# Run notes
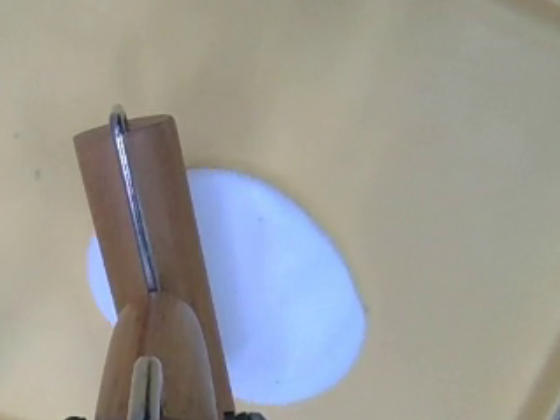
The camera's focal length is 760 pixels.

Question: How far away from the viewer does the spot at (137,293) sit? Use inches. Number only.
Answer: 8.0

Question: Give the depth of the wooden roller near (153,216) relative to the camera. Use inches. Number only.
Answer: 8.1

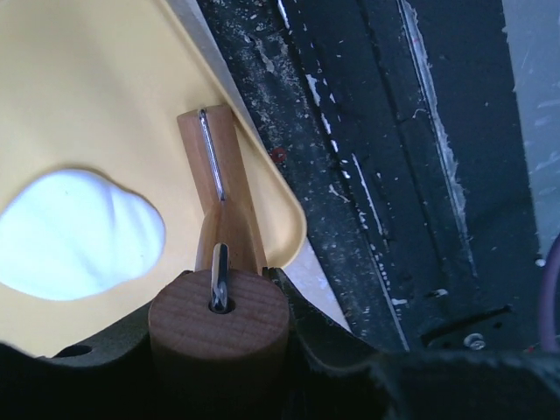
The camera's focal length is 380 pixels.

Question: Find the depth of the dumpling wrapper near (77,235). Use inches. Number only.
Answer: 9.1

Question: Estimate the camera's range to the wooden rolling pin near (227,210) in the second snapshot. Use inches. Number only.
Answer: 7.3

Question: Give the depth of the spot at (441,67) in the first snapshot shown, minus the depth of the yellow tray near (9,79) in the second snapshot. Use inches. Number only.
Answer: 3.4

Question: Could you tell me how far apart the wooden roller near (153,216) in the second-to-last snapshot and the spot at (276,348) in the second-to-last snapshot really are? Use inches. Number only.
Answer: 3.9

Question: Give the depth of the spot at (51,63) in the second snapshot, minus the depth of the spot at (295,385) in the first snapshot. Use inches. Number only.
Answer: -3.6

